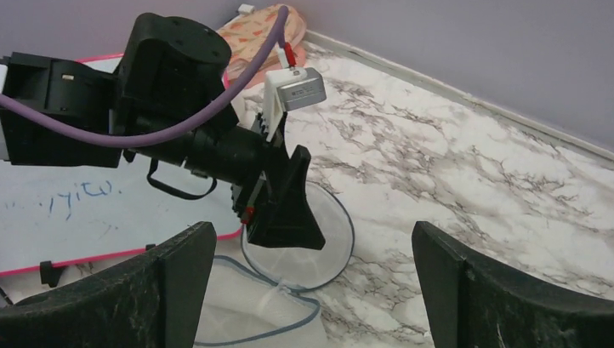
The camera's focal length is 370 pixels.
Q: dist the surface at column 86, row 243 to the surface at column 342, row 79?
A. 0.24 m
B. 2.42 m
C. 1.12 m
D. 0.52 m
A: D
Q: Can you tell how far the surface at column 86, row 243 is from the camera?
A. 1.05 m
B. 0.53 m
C. 0.14 m
D. 0.27 m
A: B
Q: Need the farther of the surface at column 32, row 247 and the surface at column 105, row 299 from the camera.
A. the surface at column 32, row 247
B. the surface at column 105, row 299
A: A
